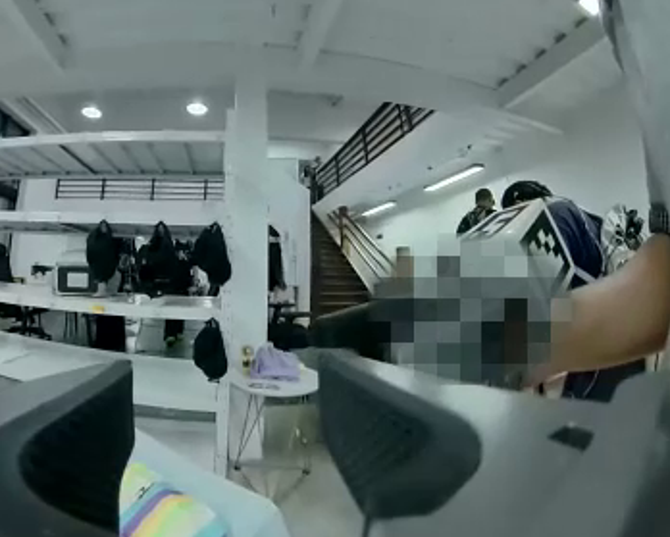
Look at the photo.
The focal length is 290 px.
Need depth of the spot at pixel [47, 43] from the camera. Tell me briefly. In camera coordinates, the spot at pixel [47, 43] has a depth of 86.5 cm.
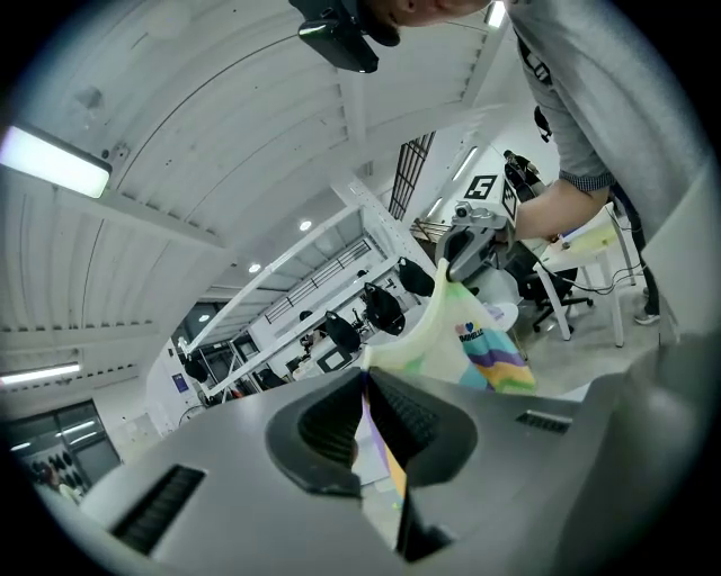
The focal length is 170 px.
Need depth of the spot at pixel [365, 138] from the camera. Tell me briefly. In camera coordinates, the spot at pixel [365, 138] has a depth of 151.4 cm.
